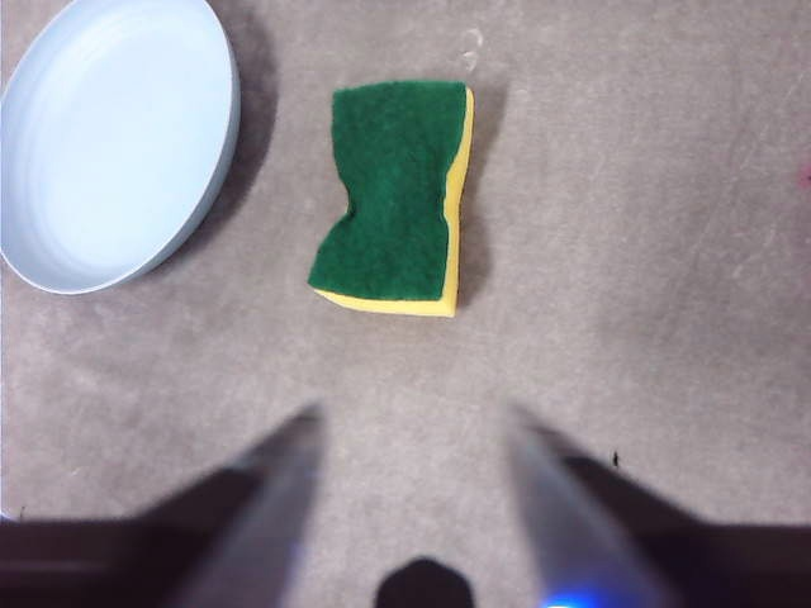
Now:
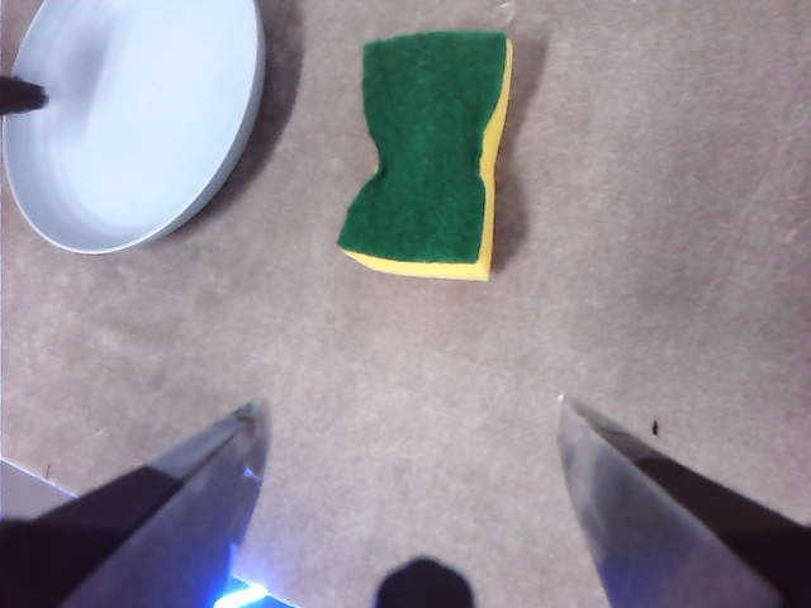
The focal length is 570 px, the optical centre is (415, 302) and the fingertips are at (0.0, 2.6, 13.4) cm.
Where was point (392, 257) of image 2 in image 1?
[359, 295]
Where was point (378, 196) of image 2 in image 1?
[346, 237]
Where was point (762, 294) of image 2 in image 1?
[712, 328]
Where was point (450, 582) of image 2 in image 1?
out of view
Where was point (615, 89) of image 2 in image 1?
[571, 133]
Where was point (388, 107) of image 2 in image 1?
[356, 151]
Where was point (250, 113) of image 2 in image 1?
[225, 157]
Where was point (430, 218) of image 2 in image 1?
[395, 257]
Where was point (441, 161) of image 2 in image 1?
[406, 203]
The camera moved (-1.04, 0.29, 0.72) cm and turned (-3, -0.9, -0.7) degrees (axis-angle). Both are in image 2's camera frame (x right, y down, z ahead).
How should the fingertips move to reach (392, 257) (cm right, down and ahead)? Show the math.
Match in image 1: (359, 295)
Lens distortion: small
Corrected for the turn = (359, 295) rotated by (3, 0.9, 0.7) degrees = (368, 265)
Shift in x = 368 - 392 = -24 px
Pixels from centre = 368 - 415 = -47 px
Depth = (focal length * move right - pixels from centre * move ahead) / shift = (570 * (-1.04) - (-47) * 0.72) / (-24) = (-592.8 - (-33.84)) / (-24) = -558.96 / (-24) = 23.3 cm
Right of the camera = (x - centre x) * depth / focal length = (392 - 415) * 23.3 / 570 = -0.9 cm
Down from the camera = (y - centre y) * depth / focal length = (257 - 302) * 23.3 / 570 = -1.8 cm
From the fingertips = (right, down, depth) - fingertips = (-0.9, -1.8, 23.3) - (0.0, 2.6, 13.4) = (-0.9, -4.4, 9.9) cm
Would closing now pinch that exact spot? no
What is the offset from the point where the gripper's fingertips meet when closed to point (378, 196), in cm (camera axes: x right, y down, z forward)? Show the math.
Match in image 1: (346, 237)
Lens distortion: small
Corrected for the turn = (346, 237) rotated by (3, 0.9, 0.7) degrees = (356, 206)
Shift in x = 356 - 378 = -22 px
Pixels from centre = 356 - 415 = -59 px
Depth = (focal length * move right - pixels from centre * move ahead) / shift = (570 * (-1.04) - (-59) * 0.72) / (-22) = (-592.8 - (-42.48)) / (-22) = -550.32 / (-22) = 25.0 cm
Right of the camera = (x - centre x) * depth / focal length = (378 - 415) * 25.0 / 570 = -1.6 cm
Down from the camera = (y - centre y) * depth / focal length = (196 - 302) * 25.0 / 570 = -4.6 cm
From the fingertips = (right, down, depth) - fingertips = (-1.6, -4.6, 25.0) - (0.0, 2.6, 13.4) = (-1.6, -7.2, 11.6) cm
Would closing now pinch that exact spot? no
